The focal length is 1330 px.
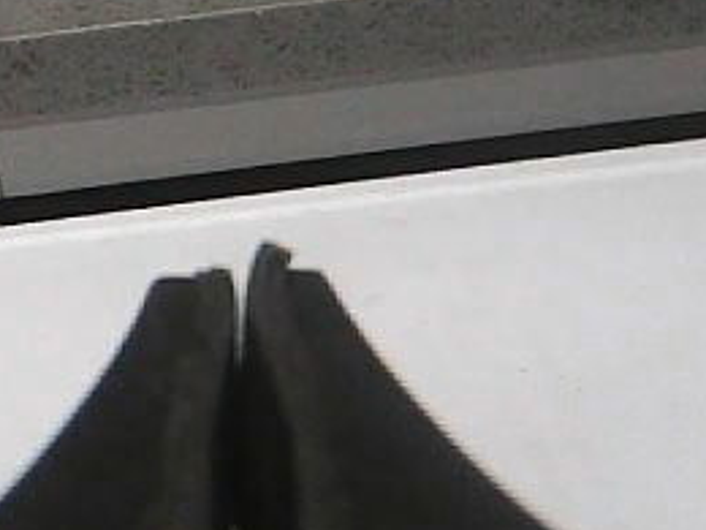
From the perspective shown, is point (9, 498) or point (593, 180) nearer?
point (9, 498)

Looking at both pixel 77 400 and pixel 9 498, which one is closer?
pixel 9 498

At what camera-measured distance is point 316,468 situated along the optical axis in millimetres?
88

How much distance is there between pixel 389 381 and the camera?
100mm

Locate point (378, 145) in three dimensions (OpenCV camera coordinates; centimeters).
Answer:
(1.2, -5.4, 60.8)

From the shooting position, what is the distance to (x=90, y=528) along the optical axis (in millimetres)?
80

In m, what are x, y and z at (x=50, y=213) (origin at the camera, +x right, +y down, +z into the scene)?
(-0.138, -0.022, 0.603)

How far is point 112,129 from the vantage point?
58.1 centimetres

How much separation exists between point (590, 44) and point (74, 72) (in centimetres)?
22.5

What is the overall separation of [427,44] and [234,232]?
0.118 m

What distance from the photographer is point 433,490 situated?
0.281ft

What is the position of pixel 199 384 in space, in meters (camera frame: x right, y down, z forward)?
(-0.011, 0.009, 0.101)

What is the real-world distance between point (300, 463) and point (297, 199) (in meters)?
0.519

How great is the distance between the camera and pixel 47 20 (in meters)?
0.555

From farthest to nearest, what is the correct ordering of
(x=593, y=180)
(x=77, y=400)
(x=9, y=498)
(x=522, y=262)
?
1. (x=593, y=180)
2. (x=522, y=262)
3. (x=77, y=400)
4. (x=9, y=498)

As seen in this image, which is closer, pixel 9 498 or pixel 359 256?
pixel 9 498

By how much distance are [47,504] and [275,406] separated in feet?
0.072

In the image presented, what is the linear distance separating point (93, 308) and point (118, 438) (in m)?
0.469

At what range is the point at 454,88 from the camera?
0.594m

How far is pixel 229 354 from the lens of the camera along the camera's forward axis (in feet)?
0.359

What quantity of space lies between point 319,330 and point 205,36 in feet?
1.518

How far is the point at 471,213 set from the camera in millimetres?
592

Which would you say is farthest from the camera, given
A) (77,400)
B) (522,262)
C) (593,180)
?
(593,180)
